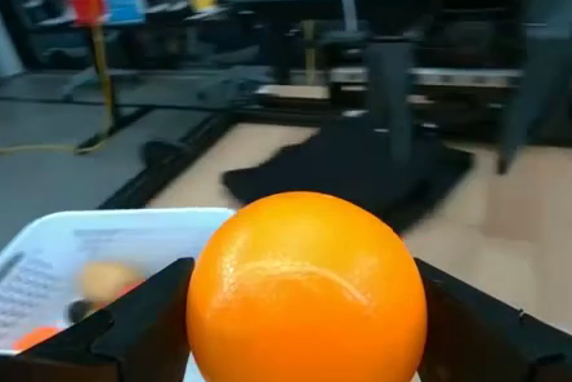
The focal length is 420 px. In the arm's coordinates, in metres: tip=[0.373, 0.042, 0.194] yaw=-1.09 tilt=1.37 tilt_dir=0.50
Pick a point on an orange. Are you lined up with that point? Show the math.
Orange: at (305, 294)
Spot straight below the gripper: (301, 281)
Error right in the image ≈ -0.001 m
Error up in the image ≈ -0.028 m
Image right, in the arm's axes = (cos(yaw), sin(yaw)) = (cos(-1.09), sin(-1.09)) = (0.462, -0.887)
Image up, in the arm's axes = (-sin(yaw), cos(yaw)) = (0.887, 0.462)
Move = error right × image right + error up × image up = -0.001 × (0.462, -0.887) + (-0.028) × (0.887, 0.462) = (-0.025, -0.012) m
Target = tip + move = (0.373, 0.042) + (-0.025, -0.012) = (0.348, 0.030) m
Distance to move = √((-0.025)² + (-0.012)²) = 0.028 m
Lined up (within 0.02 m)? 0.028 ≥ 0.02, so no
